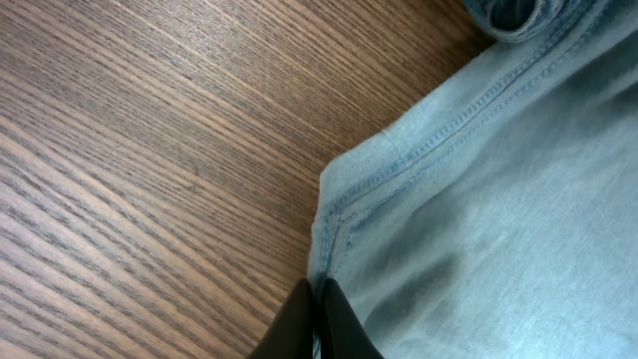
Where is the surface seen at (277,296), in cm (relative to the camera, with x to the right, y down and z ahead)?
(-1.7, 4.6, 12.8)

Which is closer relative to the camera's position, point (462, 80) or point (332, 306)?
point (332, 306)

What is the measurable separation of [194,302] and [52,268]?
0.052m

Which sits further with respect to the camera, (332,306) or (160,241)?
(160,241)

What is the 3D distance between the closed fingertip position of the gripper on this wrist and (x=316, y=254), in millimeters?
30

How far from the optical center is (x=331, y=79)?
11.6 cm

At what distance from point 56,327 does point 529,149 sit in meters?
0.195

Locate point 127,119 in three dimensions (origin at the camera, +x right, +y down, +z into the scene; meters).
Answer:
(-0.066, -0.021, 0.110)

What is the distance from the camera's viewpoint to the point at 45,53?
0.342 ft

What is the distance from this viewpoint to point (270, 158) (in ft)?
0.387

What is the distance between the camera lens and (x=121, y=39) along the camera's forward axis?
10.6 centimetres

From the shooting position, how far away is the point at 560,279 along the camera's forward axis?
0.141 m

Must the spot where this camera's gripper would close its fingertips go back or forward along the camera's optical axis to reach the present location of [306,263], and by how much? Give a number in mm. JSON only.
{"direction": "forward", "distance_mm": 31}

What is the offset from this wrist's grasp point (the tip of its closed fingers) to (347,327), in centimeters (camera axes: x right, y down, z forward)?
(0.7, -0.4, -3.0)

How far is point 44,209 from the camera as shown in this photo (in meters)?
0.113

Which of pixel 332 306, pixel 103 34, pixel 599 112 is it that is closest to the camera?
pixel 332 306

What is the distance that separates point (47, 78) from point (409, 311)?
6.22 inches

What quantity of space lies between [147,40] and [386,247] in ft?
0.371

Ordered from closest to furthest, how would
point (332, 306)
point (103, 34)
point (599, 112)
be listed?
1. point (332, 306)
2. point (103, 34)
3. point (599, 112)

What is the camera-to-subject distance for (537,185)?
0.429 ft

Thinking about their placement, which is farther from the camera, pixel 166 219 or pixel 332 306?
pixel 166 219

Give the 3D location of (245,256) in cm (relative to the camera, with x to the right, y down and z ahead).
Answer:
(-2.8, 2.9, 12.3)

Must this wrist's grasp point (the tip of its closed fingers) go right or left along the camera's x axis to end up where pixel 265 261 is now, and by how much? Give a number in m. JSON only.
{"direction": "left", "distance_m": 0.020}

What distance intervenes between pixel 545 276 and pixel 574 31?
0.099 metres

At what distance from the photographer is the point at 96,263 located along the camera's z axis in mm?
118

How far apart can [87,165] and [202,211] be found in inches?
1.66

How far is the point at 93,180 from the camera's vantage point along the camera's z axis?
113 millimetres
